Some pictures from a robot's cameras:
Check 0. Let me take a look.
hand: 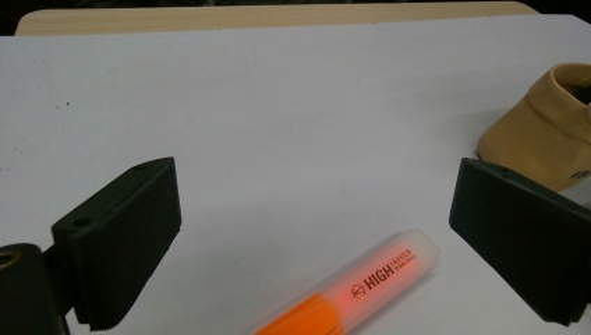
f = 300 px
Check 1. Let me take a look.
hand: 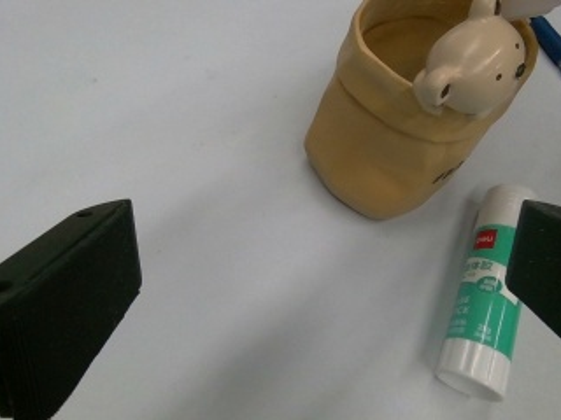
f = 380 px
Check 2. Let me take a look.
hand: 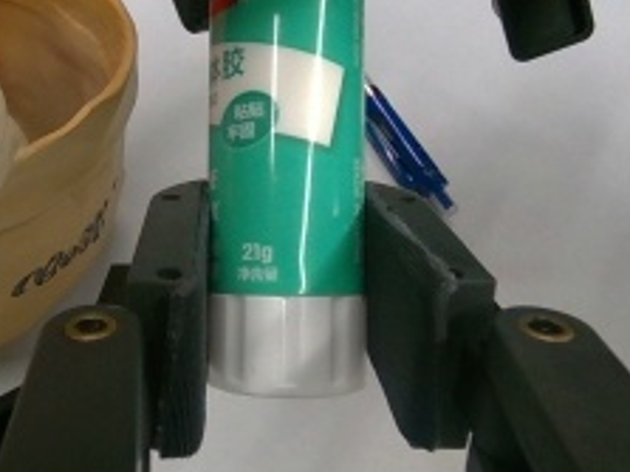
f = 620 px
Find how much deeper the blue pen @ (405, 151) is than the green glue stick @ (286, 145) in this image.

I'd say 0.160 m.

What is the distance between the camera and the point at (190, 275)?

0.075 m or so.

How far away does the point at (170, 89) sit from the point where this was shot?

The point at (170, 89) sits about 0.233 m away.

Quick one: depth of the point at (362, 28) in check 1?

0.150 m, roughly.

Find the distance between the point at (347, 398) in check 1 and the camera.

It's about 0.151 m away.

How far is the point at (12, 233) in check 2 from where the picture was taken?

That's 0.122 m.

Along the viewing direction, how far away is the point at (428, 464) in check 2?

0.195 m.

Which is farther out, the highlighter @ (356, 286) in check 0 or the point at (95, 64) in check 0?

The point at (95, 64) in check 0 is the more distant one.

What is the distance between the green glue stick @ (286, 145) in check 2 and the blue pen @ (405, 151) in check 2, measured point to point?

It comes to 0.166 m.

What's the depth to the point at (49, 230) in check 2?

It's roughly 0.133 m from the lens.

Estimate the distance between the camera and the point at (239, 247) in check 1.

Estimated at 0.177 m.

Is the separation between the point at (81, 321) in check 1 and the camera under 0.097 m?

Yes

